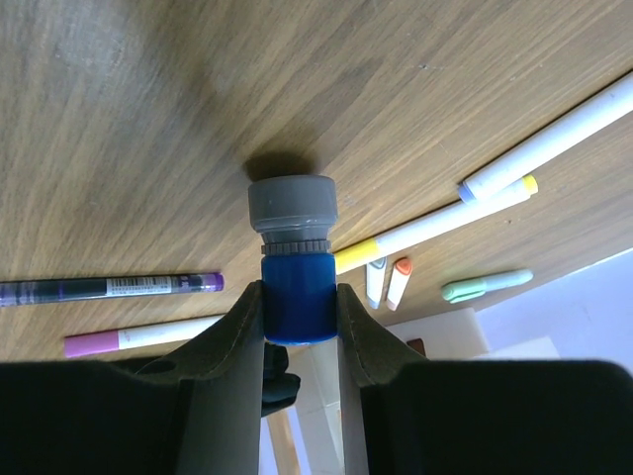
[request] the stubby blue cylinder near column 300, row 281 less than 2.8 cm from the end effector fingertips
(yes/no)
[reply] Yes.
